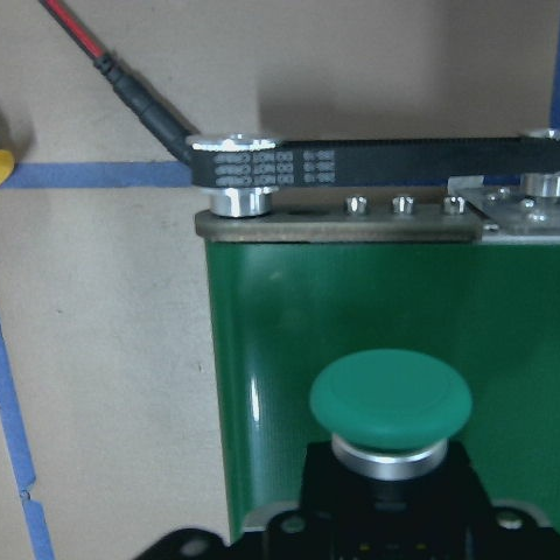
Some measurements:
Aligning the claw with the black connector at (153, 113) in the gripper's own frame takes 3.3in left and 4.5in up.
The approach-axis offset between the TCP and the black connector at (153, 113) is 2.2in.
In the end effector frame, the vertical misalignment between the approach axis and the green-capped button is 1.2in up.
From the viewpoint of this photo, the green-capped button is 5.5in away.
